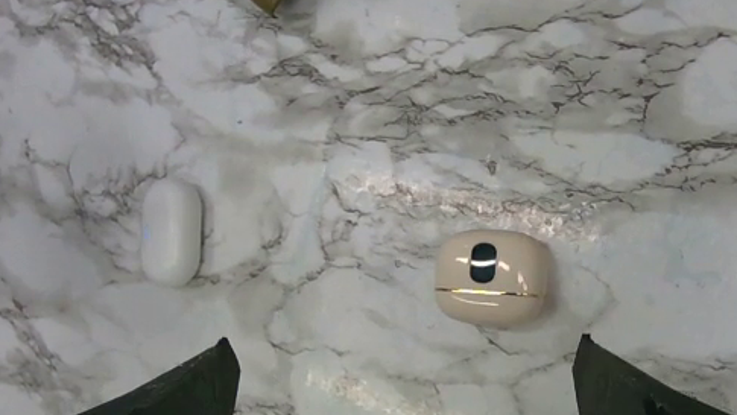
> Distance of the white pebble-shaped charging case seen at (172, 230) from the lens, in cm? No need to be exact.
The camera is 36 centimetres from the white pebble-shaped charging case seen at (172, 230).
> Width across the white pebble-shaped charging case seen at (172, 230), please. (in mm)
Around 36 millimetres, I'd say.
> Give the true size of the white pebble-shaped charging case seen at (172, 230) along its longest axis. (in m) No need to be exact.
Maybe 0.07 metres.
